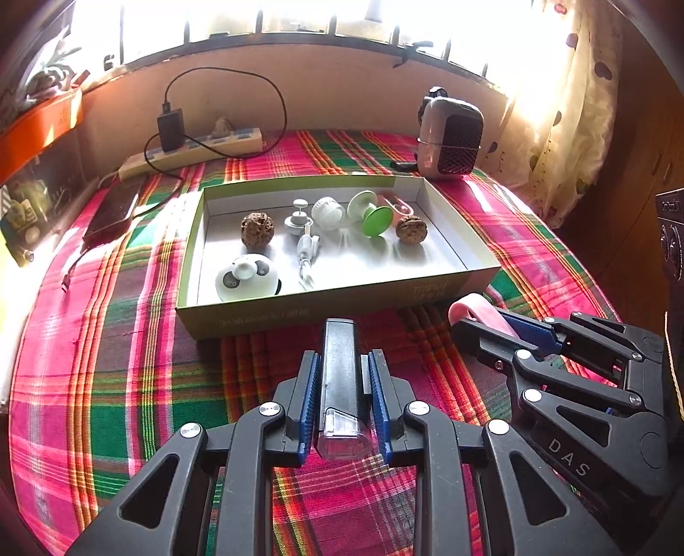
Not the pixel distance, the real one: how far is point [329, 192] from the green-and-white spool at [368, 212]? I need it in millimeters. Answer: 56
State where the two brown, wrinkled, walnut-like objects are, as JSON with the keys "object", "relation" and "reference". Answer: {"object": "brown walnut-like objects", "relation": "in", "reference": "shallow box"}
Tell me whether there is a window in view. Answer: Yes, there is a bright window at the back.
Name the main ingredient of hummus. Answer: chickpeas
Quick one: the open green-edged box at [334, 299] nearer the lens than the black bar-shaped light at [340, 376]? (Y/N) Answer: N
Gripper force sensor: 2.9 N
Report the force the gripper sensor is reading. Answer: 2.9 N
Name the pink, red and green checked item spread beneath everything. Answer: a plaid tablecloth
